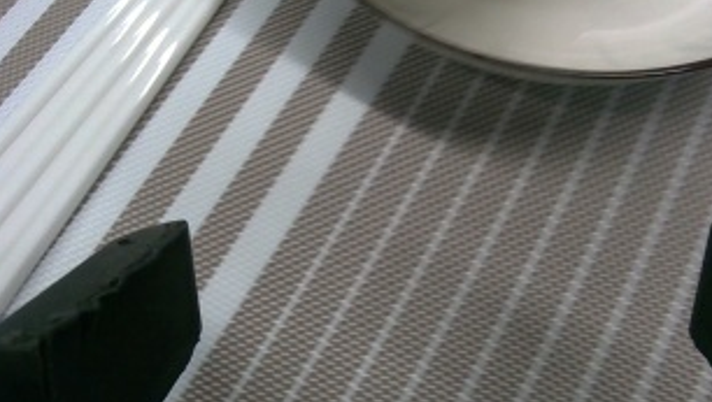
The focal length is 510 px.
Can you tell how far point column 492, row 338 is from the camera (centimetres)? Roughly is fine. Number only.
13

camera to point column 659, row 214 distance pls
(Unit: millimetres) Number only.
133

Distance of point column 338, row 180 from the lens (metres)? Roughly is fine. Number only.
0.15

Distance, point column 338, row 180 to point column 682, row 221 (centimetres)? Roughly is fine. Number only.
10

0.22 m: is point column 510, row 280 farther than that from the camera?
No

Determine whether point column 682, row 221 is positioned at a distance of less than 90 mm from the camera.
No

